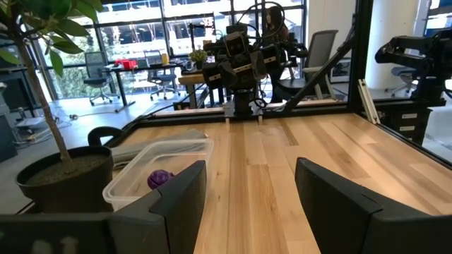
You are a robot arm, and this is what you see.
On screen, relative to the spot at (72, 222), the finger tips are higher.
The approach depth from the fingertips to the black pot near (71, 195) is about 16.0 centimetres.
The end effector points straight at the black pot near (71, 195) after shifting 22.2 centimetres to the left and 13.3 centimetres down.
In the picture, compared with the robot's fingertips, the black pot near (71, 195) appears lower.
